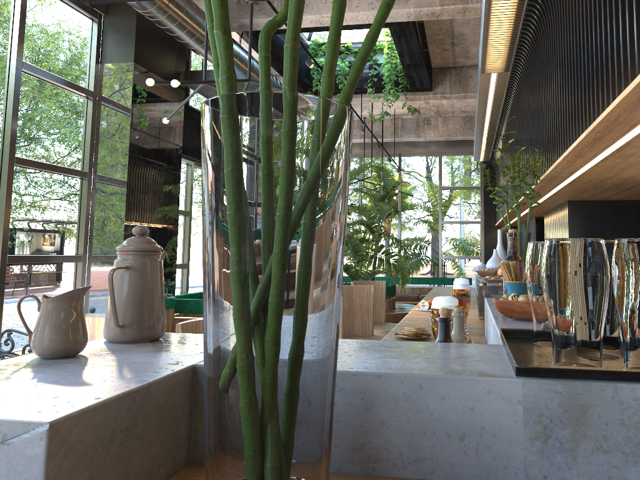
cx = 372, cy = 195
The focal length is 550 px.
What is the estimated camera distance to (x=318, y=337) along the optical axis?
66cm

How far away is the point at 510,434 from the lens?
81 centimetres

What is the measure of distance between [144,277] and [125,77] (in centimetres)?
509

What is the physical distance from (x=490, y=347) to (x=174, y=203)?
583 centimetres

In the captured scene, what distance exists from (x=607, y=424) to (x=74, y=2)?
5917 mm

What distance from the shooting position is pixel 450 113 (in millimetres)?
12141

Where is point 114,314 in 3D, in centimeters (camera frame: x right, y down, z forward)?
(-49, 23, 106)

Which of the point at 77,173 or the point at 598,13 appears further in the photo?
the point at 77,173

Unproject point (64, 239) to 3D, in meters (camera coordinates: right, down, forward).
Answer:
(-2.90, 0.41, 5.22)

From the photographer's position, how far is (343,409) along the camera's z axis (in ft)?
2.79

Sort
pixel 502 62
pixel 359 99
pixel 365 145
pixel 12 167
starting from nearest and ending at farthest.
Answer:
pixel 502 62, pixel 12 167, pixel 359 99, pixel 365 145

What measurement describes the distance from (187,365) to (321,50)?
8.56 m

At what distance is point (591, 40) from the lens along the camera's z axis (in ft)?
9.89

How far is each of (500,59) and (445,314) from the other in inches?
70.5

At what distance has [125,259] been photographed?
112cm

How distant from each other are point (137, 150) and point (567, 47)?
4198 mm

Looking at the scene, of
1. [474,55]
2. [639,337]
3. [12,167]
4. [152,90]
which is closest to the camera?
[639,337]

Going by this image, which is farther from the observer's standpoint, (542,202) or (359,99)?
(359,99)

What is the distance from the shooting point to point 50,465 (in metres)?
0.59

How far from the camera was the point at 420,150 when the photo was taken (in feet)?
43.5

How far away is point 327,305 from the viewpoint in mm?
674

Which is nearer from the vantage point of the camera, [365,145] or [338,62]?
[338,62]

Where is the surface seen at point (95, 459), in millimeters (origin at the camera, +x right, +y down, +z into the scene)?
(-328, 313, 658)
